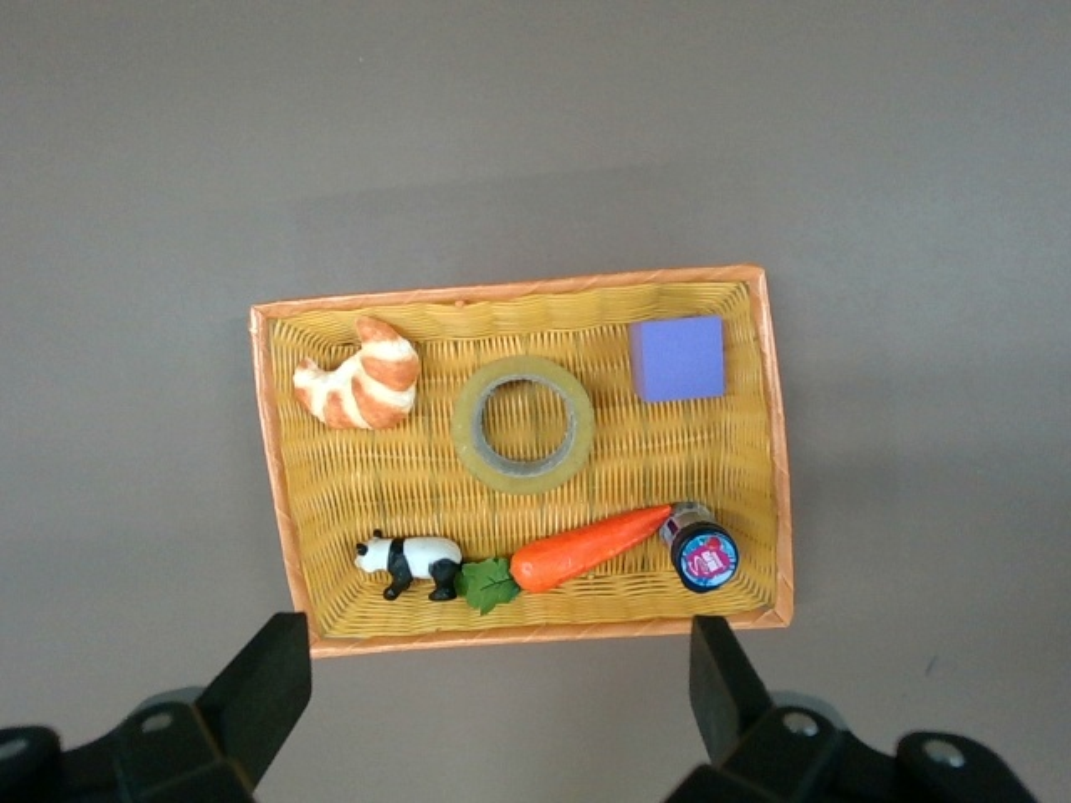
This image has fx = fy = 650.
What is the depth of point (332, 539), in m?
0.55
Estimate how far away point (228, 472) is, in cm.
56.9
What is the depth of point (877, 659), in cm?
57.8
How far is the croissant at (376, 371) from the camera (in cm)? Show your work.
Actual size: about 9.5 cm
Edges: (316, 416), (410, 346)
Size in the image = sqrt((410 - 316)^2 + (416 - 346)^2) = 117 px
Depth = focal length * actual size / size in the image = 650 * 9.5 / 117 = 52.8 cm
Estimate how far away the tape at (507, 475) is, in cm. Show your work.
Actual size: about 11.1 cm
Edges: (452, 424), (593, 424)
Size in the image = 593 - 452 = 141 px
Depth = focal length * actual size / size in the image = 650 * 11.1 / 141 = 51.2 cm
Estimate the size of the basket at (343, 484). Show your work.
Actual size: about 39.8 cm
Edges: (272, 484), (784, 442)
Size in the image = sqrt((784 - 272)^2 + (484 - 442)^2) = 514 px
